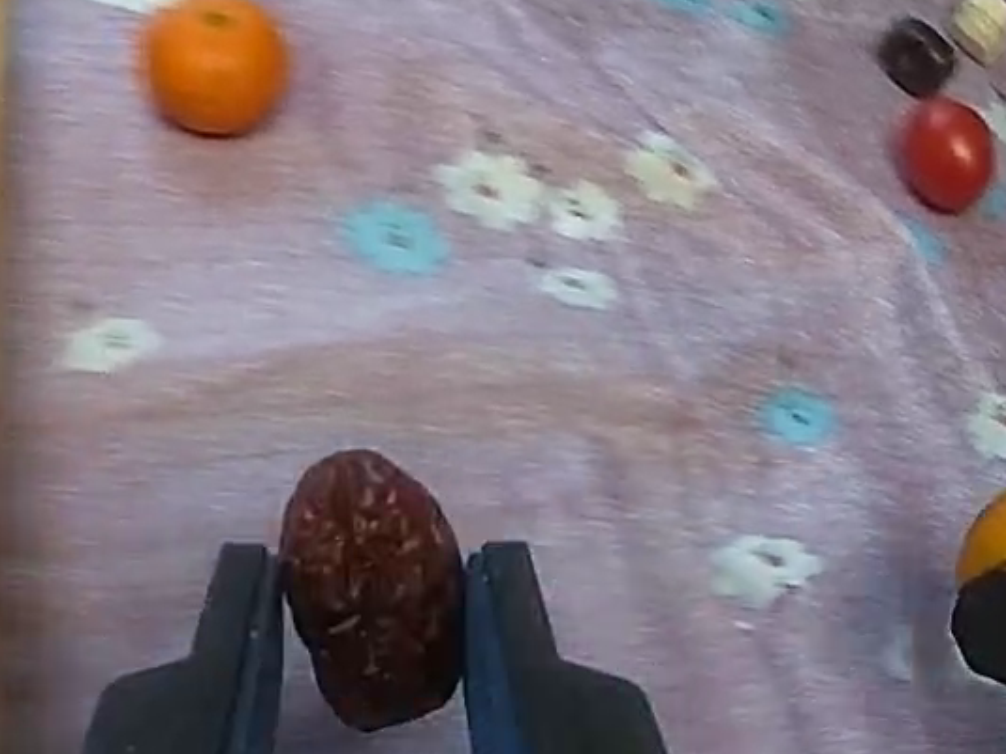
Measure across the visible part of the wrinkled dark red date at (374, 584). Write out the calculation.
Real size ≈ 3.0 cm
Opposite edges: (331, 455), (418, 715)
Size in the image = √((418 − 331)² + (715 − 455)²) = 274 px
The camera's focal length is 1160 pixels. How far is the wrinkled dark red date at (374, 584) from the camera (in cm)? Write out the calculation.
Distance = focal length × real size / size in the image = 1160 × 3.0 / 274 = 12.7 cm
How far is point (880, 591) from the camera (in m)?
0.225
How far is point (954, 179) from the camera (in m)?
0.300
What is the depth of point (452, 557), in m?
0.123
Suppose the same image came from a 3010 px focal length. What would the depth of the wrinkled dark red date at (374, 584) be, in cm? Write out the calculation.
Distance = focal length × real size / size in the image = 3010 × 3.0 / 274 = 33.0 cm
